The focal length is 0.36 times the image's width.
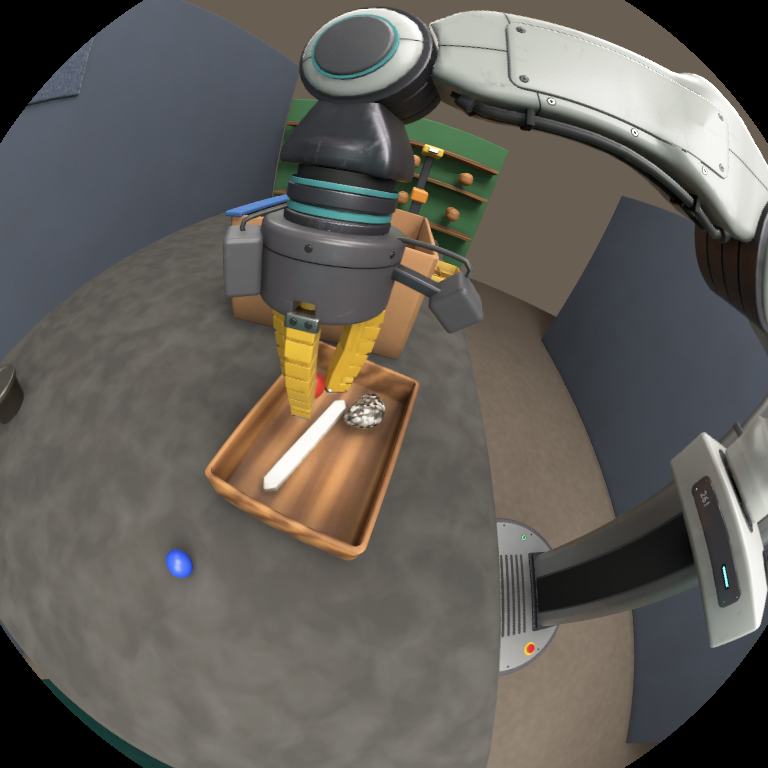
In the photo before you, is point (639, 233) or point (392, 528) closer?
point (392, 528)

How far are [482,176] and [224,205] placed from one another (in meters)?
1.862

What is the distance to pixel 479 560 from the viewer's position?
0.241m

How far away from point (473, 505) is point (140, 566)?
36.5cm

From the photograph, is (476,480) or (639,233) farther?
(639,233)

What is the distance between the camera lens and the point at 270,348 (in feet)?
1.259

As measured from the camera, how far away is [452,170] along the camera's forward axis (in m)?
1.599

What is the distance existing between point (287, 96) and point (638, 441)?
3461 millimetres

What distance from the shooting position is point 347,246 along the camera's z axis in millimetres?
114

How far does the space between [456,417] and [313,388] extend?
0.253 metres

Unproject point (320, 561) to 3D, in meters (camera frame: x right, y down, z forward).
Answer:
(-0.058, 0.162, 0.208)

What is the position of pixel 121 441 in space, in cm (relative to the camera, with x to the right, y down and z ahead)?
(-30.7, 6.7, 20.9)

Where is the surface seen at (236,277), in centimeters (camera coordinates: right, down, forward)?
(-8.0, -5.8, 12.5)

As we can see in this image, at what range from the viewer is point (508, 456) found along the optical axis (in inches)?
53.47

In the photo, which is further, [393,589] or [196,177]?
[196,177]

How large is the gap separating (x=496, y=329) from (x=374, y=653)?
8.695ft

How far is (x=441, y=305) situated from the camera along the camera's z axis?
0.453 ft

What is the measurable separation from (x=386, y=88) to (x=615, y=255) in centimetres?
271.5

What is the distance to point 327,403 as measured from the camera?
0.334 meters

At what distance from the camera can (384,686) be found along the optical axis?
0.428 ft

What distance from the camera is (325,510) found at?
0.789 feet

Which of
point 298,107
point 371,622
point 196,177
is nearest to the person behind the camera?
point 371,622

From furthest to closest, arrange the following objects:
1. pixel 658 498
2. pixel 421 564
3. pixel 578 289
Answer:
pixel 578 289 → pixel 658 498 → pixel 421 564
